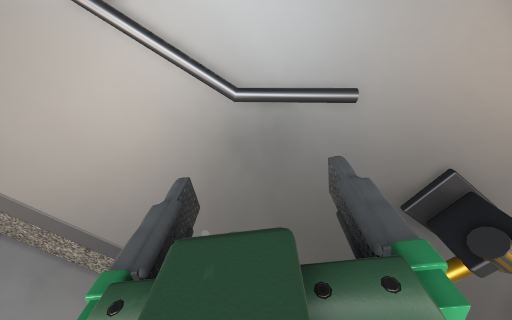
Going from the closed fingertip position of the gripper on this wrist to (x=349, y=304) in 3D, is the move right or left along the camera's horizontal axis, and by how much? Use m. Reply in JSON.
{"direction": "right", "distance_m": 0.021}

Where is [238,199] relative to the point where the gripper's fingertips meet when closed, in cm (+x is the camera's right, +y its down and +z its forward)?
(-2.8, 3.9, 15.9)

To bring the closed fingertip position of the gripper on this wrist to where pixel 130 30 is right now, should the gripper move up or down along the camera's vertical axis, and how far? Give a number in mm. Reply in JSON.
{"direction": "up", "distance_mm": 139}

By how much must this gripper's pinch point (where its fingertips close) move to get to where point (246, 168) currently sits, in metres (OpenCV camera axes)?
(-0.015, -0.006, 0.136)

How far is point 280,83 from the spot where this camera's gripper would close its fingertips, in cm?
13.5

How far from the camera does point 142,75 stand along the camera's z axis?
0.796 feet

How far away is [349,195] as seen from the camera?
109mm

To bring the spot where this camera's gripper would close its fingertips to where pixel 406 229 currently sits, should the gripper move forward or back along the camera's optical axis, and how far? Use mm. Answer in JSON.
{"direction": "back", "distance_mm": 73}

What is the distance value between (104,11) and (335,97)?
9.28 inches

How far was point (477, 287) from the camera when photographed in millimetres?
394

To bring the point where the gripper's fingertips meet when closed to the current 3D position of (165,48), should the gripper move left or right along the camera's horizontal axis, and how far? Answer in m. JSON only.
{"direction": "left", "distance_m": 0.091}

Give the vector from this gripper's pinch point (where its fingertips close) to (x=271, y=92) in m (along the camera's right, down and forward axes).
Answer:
(0.014, -0.088, 0.077)

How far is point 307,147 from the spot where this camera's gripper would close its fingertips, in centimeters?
13.9

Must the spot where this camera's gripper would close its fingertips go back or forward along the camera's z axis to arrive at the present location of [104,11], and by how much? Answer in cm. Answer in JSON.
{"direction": "forward", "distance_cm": 4.6}

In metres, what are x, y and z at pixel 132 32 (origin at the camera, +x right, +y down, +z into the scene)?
(-0.117, -0.121, 0.210)

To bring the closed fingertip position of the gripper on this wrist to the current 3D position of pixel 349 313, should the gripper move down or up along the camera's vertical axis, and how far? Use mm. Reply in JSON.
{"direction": "down", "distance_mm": 21}

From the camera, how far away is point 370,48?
0.227 meters

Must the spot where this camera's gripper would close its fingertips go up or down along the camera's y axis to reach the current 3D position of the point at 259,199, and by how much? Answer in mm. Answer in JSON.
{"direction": "down", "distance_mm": 39}
